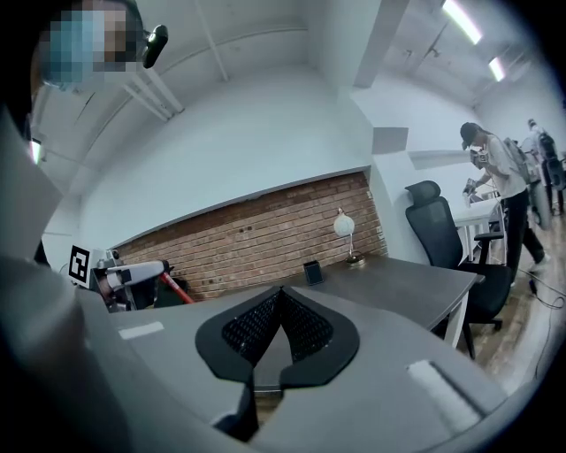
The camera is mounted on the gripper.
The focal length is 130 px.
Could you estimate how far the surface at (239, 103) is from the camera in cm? 103.5 centimeters
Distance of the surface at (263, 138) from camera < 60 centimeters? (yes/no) No
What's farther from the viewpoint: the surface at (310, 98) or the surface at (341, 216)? The surface at (310, 98)
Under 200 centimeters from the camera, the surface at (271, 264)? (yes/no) Yes
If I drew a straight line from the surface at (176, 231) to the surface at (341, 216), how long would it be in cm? 142.2 centimeters
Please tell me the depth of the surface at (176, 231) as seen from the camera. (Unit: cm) 106.4 centimeters
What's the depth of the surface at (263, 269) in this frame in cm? 99.5 centimeters
